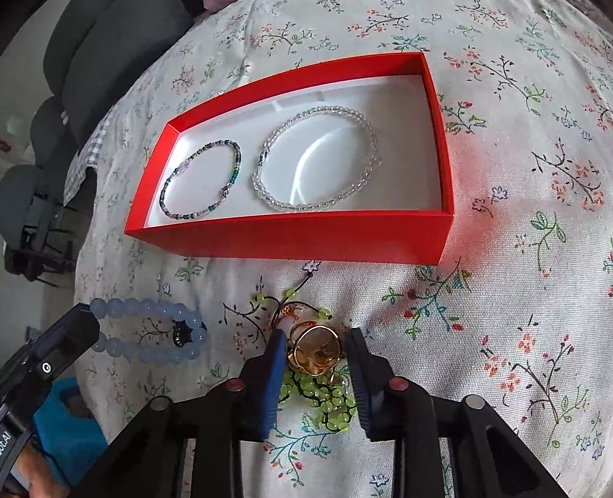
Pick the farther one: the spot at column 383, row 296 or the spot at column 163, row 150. The spot at column 163, row 150.
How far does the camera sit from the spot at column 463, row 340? 93 millimetres.
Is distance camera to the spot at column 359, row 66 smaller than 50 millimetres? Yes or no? No.
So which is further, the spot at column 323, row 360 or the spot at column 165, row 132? The spot at column 165, row 132.
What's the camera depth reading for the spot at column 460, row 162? 120 millimetres.
